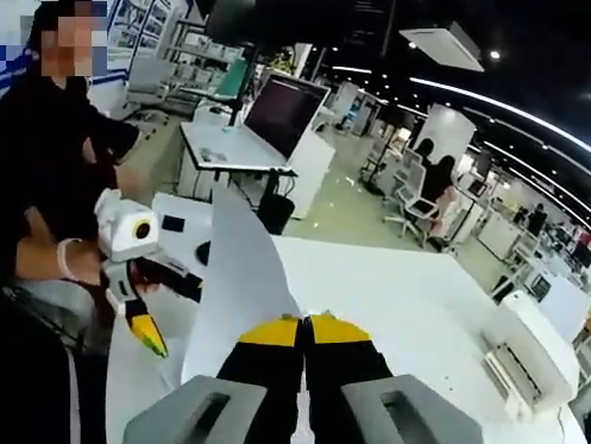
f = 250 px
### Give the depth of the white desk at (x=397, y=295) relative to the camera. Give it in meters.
0.612

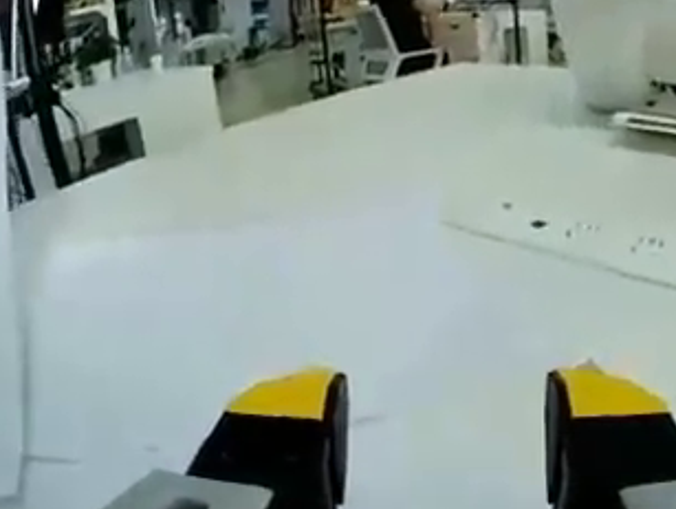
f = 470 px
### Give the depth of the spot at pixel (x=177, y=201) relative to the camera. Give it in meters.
0.419

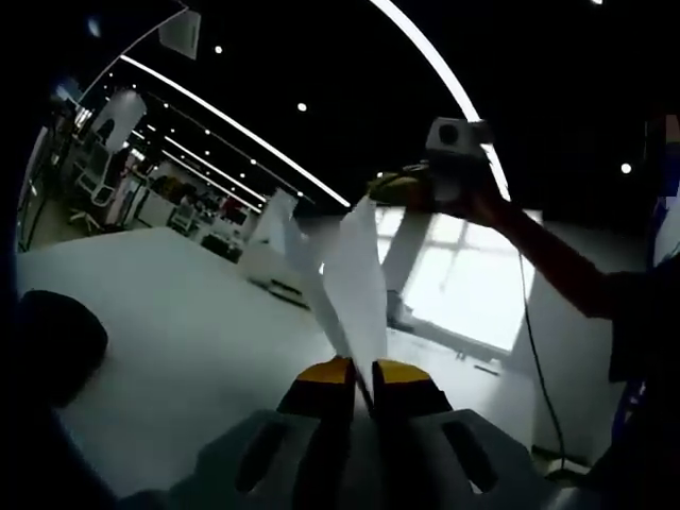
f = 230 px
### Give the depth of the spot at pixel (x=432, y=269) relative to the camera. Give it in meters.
3.075

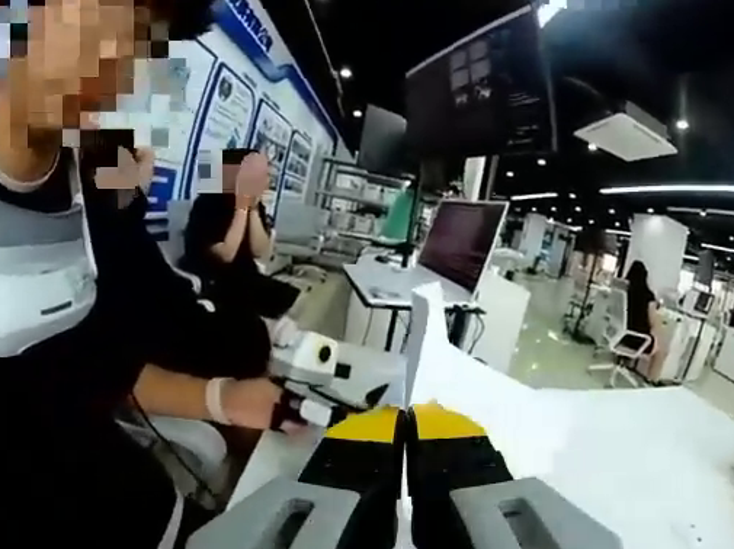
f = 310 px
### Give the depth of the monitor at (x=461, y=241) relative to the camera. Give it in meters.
0.770

